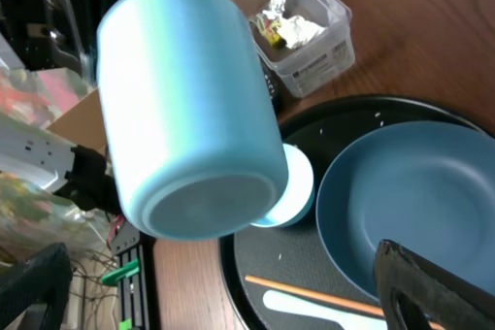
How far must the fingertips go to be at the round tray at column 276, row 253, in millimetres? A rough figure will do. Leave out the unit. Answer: 352
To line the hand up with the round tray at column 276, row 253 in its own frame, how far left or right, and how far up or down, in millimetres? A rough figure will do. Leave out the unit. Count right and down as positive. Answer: 71, 228
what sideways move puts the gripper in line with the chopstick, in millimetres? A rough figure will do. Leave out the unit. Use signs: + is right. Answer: 119
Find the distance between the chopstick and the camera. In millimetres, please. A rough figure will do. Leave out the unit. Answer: 364
